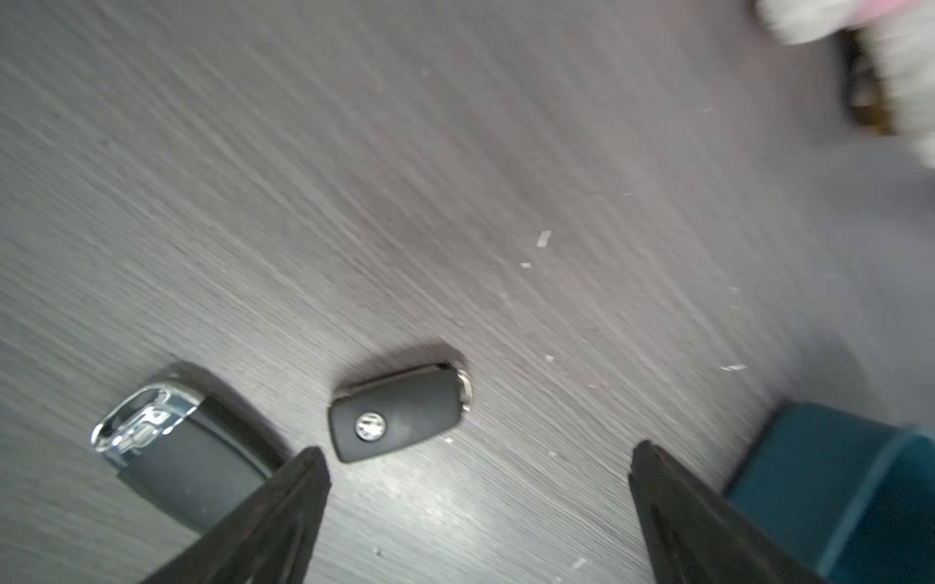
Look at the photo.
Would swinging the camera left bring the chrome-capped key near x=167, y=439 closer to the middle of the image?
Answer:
yes
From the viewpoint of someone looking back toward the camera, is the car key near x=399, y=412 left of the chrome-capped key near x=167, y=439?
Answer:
yes
